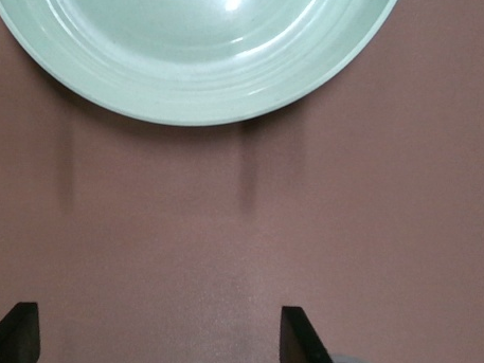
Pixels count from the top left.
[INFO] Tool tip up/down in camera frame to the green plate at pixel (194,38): Up
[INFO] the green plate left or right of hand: Right
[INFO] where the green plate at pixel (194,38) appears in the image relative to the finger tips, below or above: Above
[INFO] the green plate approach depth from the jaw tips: 0.05m
